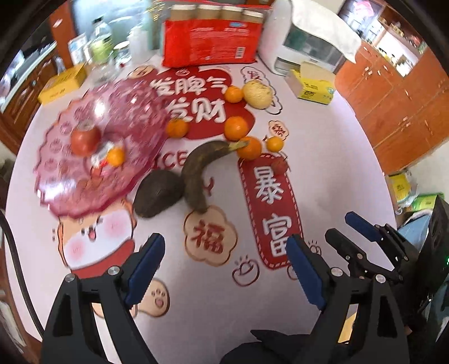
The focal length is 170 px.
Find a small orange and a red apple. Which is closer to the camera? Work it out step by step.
Small orange: at (250, 152), depth ≈ 27.9 cm
Red apple: at (86, 135), depth ≈ 21.7 cm
Compare the depths: 21.7 < 27.9
Answer: red apple
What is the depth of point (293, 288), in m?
0.243
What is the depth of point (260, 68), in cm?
44.7
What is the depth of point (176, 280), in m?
0.221
